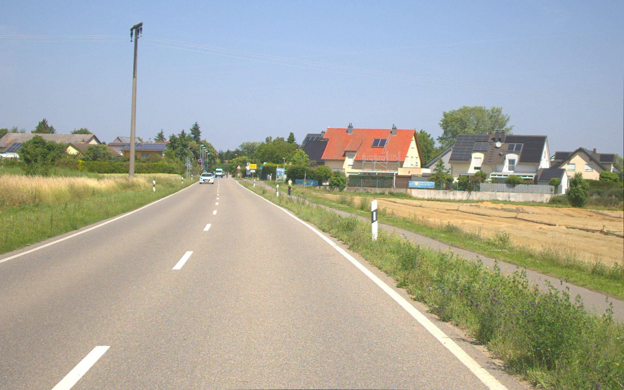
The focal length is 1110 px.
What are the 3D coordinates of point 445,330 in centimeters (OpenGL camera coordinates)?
(135, -138, -1114)

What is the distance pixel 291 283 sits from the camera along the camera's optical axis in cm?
1572

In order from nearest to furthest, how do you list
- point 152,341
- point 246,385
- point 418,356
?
point 246,385 → point 418,356 → point 152,341

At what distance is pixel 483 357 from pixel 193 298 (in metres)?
5.05

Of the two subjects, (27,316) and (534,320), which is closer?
(534,320)

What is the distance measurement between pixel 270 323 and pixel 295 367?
259 cm

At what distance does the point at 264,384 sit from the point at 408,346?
2.25 m

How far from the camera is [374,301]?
44.8 ft

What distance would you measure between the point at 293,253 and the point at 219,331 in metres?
10.9

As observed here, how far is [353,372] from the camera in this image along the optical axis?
28.3 ft

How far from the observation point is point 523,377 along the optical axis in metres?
8.44

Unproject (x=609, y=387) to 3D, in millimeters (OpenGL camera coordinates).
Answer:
(1655, -1078, -6148)

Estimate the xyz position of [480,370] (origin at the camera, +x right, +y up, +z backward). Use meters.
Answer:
(1.35, -1.41, -8.82)

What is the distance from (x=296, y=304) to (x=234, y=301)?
2.56ft

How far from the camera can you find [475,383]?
8224 millimetres

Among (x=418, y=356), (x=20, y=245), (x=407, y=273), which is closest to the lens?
(x=418, y=356)

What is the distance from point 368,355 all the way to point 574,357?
6.18 ft

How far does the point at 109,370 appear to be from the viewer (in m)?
8.57

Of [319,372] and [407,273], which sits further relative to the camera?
[407,273]

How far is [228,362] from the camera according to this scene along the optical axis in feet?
29.7

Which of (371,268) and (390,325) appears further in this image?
(371,268)

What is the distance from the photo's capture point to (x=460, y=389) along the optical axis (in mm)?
8064

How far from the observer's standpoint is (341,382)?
830 centimetres
